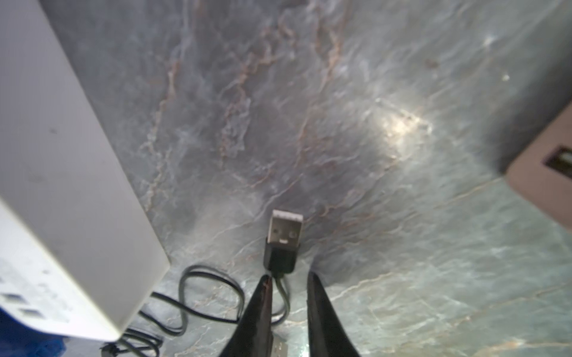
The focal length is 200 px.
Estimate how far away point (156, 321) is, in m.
0.139
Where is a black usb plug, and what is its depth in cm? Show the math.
Pixel: (283, 241)
Edges: (266, 241), (298, 248)
Size in the image = sqrt((298 - 266)^2 + (248 - 241)^2) = 33 px
Real size: about 1.4 cm
Distance from the camera = focal length * real size / size in the image = 200 * 1.4 / 33 = 8.5 cm
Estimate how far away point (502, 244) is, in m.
0.071
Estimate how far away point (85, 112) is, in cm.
6.4
